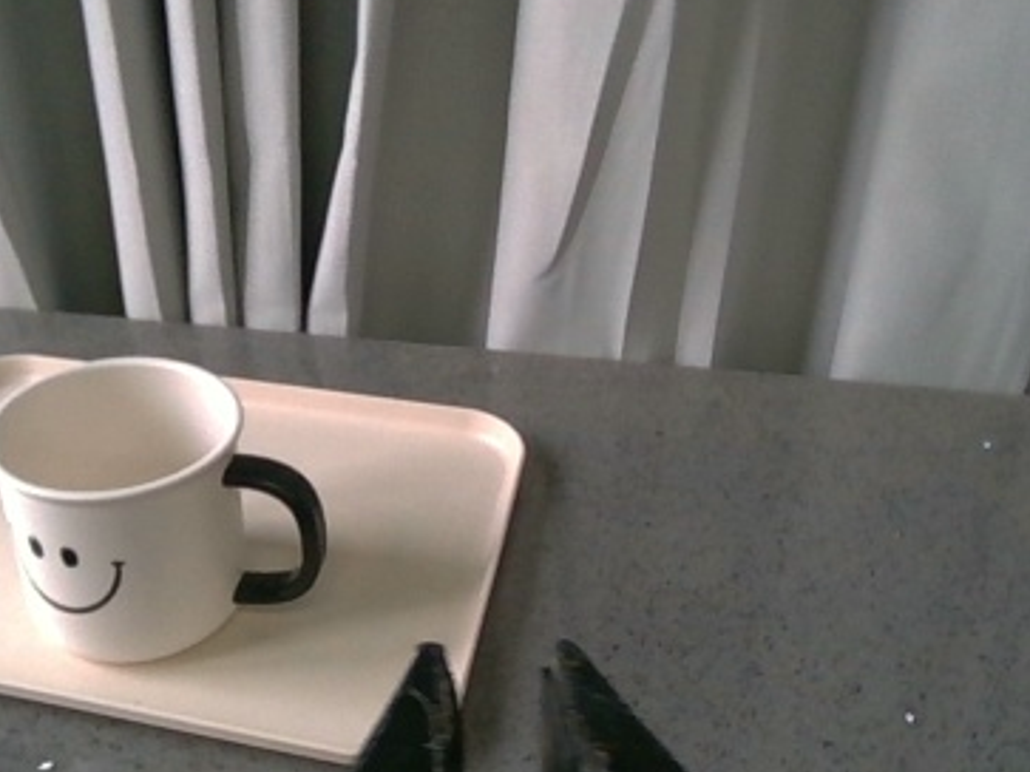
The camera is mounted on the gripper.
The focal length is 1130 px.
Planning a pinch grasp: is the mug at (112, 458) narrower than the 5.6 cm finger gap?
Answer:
no
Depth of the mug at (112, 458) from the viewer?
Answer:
46.8 cm
